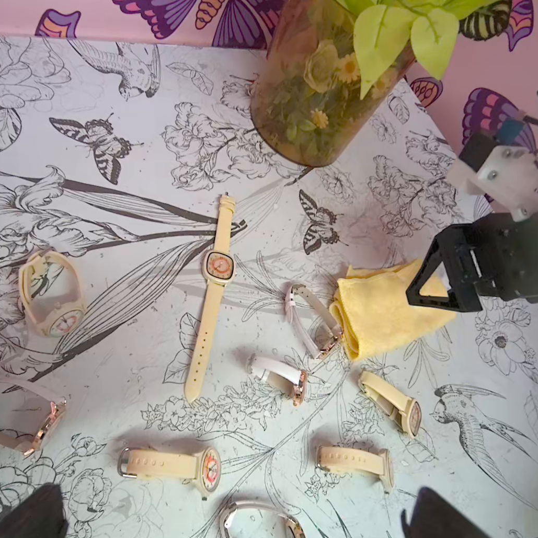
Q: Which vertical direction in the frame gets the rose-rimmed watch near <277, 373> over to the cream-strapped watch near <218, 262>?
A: Up
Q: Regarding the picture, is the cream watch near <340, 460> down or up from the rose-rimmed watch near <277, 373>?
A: Down
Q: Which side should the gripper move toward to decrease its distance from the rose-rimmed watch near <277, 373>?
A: Right
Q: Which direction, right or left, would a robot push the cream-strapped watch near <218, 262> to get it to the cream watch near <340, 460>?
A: Right
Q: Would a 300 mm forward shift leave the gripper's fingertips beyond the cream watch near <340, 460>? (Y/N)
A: Y
